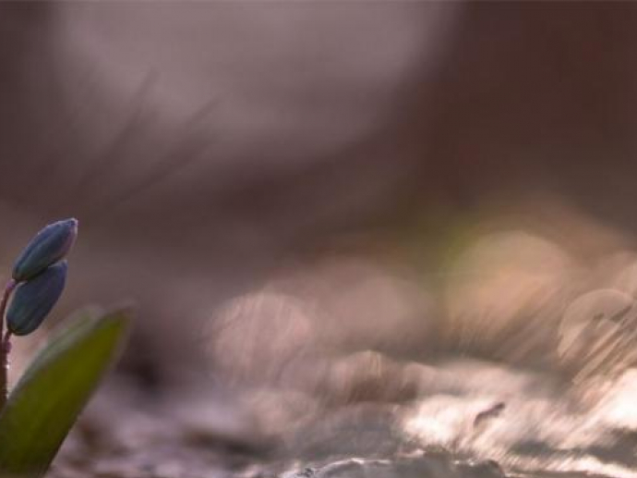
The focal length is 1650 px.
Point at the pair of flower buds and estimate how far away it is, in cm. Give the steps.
Location: (40, 276)
Opposite edges: (16, 335), (64, 220)
Span in the image = √((64 − 16)² + (335 − 220)²) = 125 px
Physical span ≈ 2.6 cm
Depth = focal length × physical span / span in the image = 1650 × 2.6 / 125 = 34.3 cm
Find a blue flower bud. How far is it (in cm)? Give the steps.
Location: (36, 300)
Opposite edges: (10, 332), (66, 261)
Span in the image = √((66 − 10)² + (332 − 261)²) = 90 px
Physical span ≈ 1.9 cm
Depth = focal length × physical span / span in the image = 1650 × 1.9 / 90 = 34.8 cm
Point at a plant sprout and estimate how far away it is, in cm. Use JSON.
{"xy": [48, 370], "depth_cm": 30.7}
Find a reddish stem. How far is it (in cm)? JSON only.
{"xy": [0, 354], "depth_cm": 33.4}
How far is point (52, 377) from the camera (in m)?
0.308
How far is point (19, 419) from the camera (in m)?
0.312
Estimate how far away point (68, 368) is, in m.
0.306
